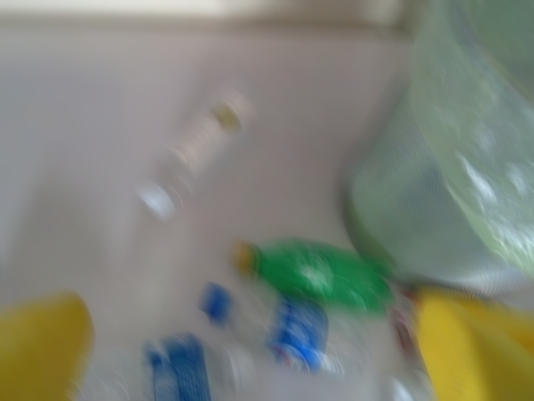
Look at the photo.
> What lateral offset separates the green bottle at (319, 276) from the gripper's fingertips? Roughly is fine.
7cm to the right
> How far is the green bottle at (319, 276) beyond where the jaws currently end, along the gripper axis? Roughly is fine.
approximately 22cm
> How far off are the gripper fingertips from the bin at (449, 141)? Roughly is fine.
approximately 20cm
